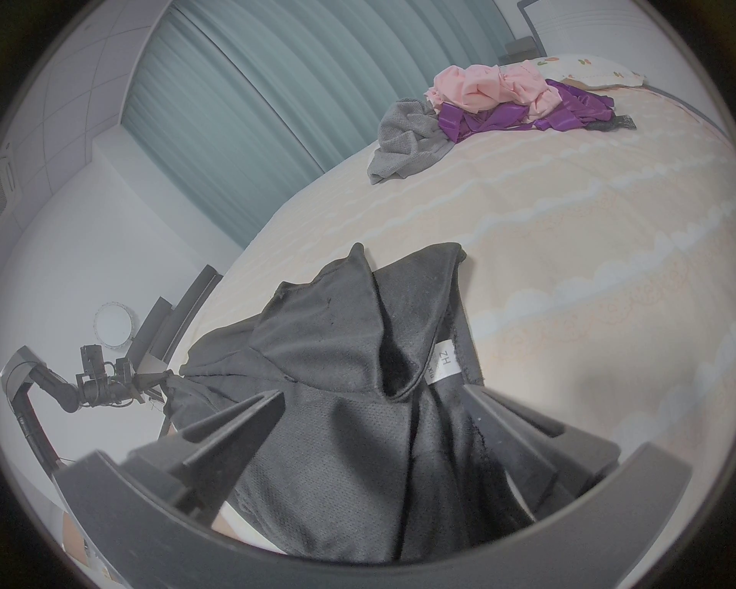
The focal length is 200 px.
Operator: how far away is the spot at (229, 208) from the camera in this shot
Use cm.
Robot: about 191.5 cm
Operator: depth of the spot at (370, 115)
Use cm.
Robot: about 107.2 cm
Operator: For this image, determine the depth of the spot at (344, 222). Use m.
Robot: about 0.310 m
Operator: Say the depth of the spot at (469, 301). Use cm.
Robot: about 11.3 cm
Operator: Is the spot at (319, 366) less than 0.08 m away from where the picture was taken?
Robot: no
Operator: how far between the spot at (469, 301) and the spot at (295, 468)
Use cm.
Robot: about 14.5 cm
